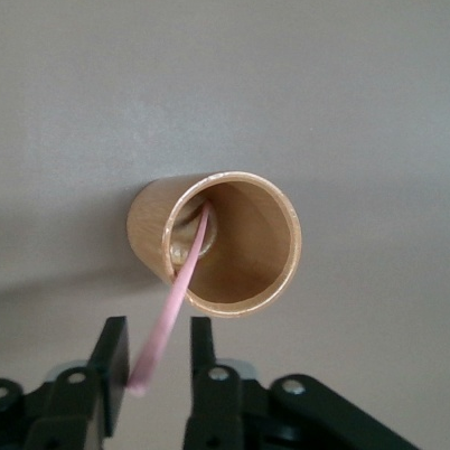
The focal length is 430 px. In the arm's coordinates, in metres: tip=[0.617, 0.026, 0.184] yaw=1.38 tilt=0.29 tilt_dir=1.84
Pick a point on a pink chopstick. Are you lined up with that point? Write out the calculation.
Pink chopstick: pixel (167, 328)
Going straight down, the gripper lands at: (158, 340)
Error right in the picture ≈ 0.002 m
Error up in the picture ≈ 0.004 m
Picture right, in the arm's axes = (cos(yaw), sin(yaw)) = (cos(1.38), sin(1.38)) = (0.190, 0.982)
Picture up, in the arm's axes = (-sin(yaw), cos(yaw)) = (-0.982, 0.190)
Move = error right × picture right + error up × picture up = 0.002 × (0.190, 0.982) + 0.004 × (-0.982, 0.190) = (-0.004, 0.003) m
New position = tip + move = (0.617, 0.026) + (-0.004, 0.003) = (0.613, 0.029) m
Distance to move = √((-0.004)² + 0.003²) = 0.005 m
Lined up (within 0.02 m)? 0.005 < 0.02, so yes
